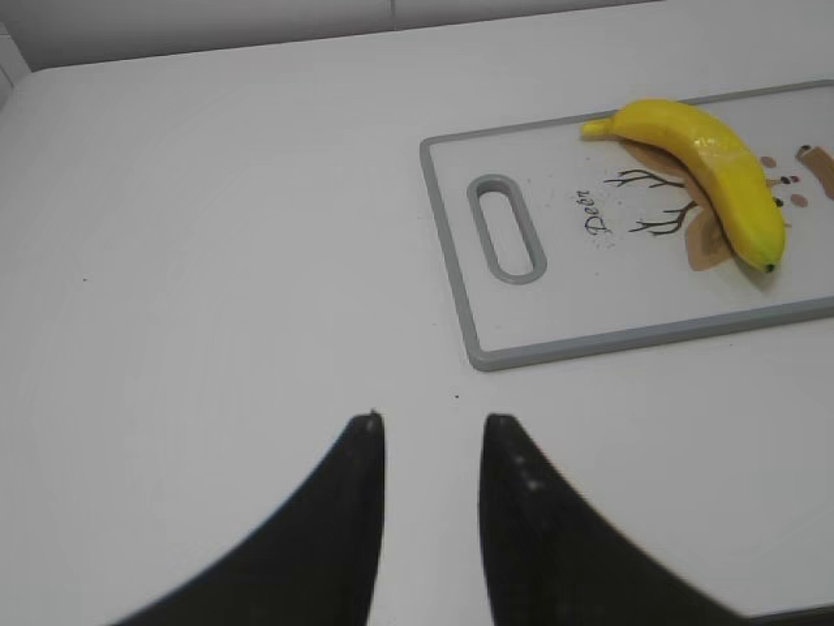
Side of the cutting board at (x=574, y=347) with respect to the end effector: left or right? -> right
How far should the end effector advance along its axis to be level with the cutting board at (x=574, y=347)? Use mm. Digits only. -> 257
